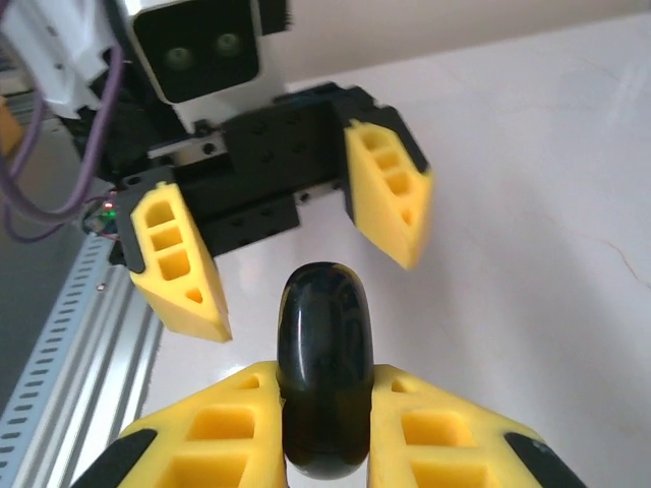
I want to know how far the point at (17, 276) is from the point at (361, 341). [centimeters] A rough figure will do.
53 cm.
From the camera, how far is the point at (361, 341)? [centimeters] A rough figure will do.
8 cm.
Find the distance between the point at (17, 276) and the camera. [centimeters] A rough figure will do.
46 cm.
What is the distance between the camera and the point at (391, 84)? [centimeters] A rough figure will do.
58 cm.
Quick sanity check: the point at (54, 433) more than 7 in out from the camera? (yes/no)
Yes.
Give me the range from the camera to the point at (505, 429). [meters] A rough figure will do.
0.06 m.
